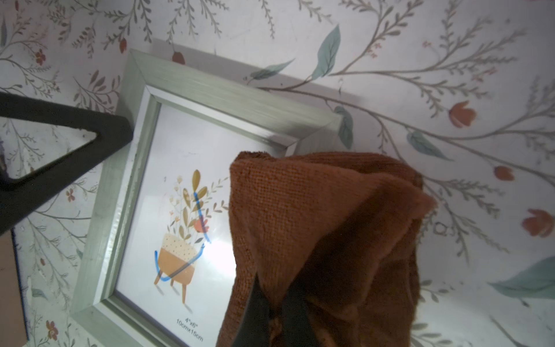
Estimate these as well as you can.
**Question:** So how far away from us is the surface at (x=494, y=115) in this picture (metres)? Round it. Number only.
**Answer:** 0.09

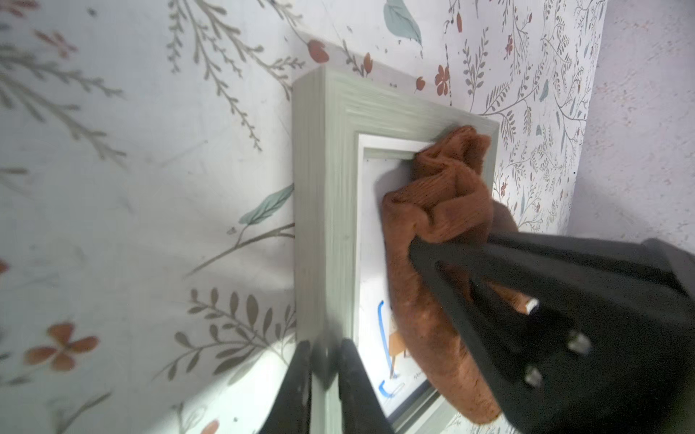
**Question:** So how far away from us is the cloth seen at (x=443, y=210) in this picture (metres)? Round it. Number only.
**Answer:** 0.11

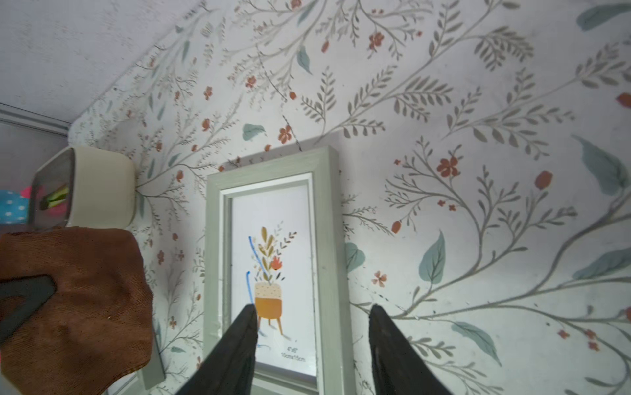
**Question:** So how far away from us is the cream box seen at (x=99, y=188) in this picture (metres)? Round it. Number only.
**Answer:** 0.30

